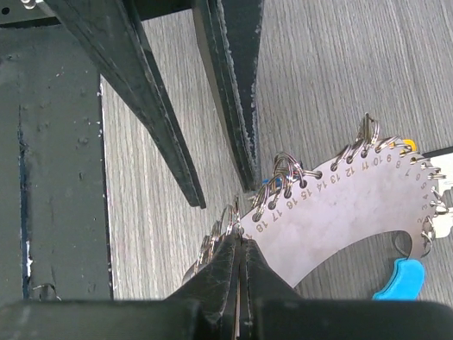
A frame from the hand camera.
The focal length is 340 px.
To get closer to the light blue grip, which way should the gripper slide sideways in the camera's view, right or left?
right
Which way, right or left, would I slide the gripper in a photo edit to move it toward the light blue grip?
right
